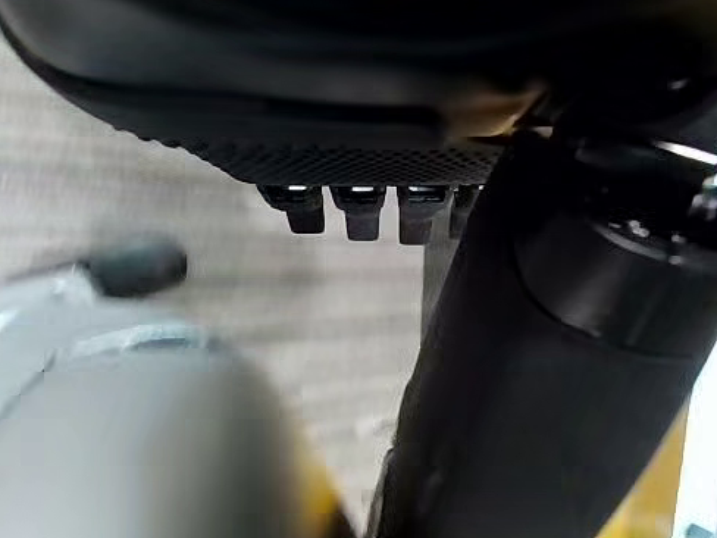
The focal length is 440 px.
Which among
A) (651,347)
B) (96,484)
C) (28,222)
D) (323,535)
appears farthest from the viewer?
(28,222)

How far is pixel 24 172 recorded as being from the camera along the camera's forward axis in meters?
0.51

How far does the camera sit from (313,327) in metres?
0.66

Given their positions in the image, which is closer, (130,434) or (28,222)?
(130,434)

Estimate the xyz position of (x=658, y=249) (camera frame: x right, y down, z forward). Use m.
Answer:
(0.033, -0.002, 0.046)

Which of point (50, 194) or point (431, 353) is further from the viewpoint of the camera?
point (50, 194)

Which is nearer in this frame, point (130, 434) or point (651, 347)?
point (651, 347)

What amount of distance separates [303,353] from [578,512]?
607 millimetres

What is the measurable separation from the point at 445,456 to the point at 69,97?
0.231ft

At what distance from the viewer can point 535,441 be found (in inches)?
2.30

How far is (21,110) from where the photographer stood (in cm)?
50.6

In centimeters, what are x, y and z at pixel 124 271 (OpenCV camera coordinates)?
(-25.7, 0.3, 51.6)

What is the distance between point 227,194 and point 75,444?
0.54m

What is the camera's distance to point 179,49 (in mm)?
51

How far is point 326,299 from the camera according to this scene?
2.166 ft

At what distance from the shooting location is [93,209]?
1.754 feet

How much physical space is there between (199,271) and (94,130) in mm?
193

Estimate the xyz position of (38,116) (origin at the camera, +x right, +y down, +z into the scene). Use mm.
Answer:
(-343, -164, 511)

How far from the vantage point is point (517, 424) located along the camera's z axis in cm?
5.8

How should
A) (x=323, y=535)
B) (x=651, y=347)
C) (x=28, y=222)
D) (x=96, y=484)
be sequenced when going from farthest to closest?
(x=28, y=222), (x=323, y=535), (x=96, y=484), (x=651, y=347)

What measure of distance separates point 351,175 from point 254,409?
50mm

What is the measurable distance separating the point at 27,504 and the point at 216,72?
6.5cm

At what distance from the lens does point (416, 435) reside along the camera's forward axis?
7.0cm
